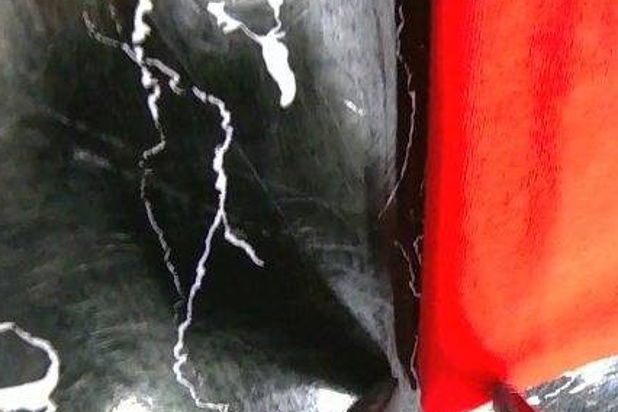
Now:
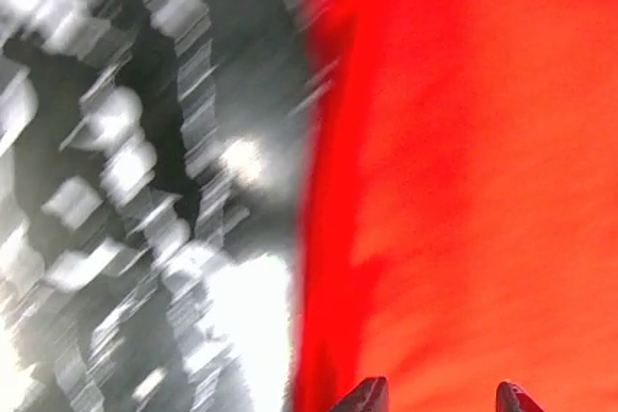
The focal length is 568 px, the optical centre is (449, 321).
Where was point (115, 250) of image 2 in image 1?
out of view
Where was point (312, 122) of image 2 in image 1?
out of view
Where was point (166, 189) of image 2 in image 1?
out of view
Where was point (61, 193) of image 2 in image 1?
out of view
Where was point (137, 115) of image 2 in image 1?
out of view
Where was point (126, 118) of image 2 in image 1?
out of view
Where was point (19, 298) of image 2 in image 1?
out of view
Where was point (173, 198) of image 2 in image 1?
out of view
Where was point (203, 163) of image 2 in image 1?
out of view
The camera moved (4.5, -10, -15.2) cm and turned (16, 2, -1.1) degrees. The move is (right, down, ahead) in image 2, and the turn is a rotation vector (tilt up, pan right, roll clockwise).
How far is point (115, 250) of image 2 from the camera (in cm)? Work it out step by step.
Same point in image 1: out of view, so can't triangulate
Depth ≈ 18.5 cm
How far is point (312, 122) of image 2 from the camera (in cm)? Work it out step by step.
Same point in image 1: out of view, so can't triangulate
Depth ≈ 20.0 cm
